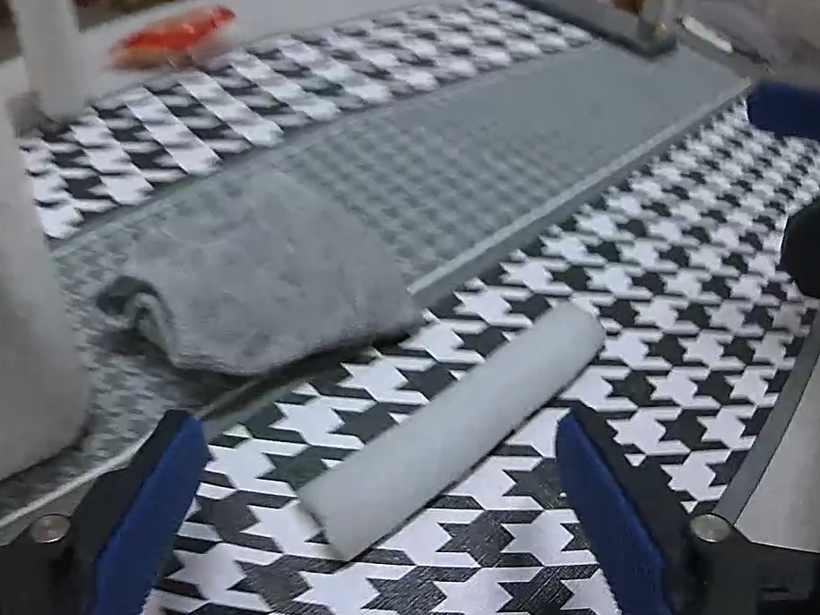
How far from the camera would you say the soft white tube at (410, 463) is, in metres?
It's about 0.137 metres away.
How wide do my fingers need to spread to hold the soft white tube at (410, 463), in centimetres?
2.1 centimetres, roughly.
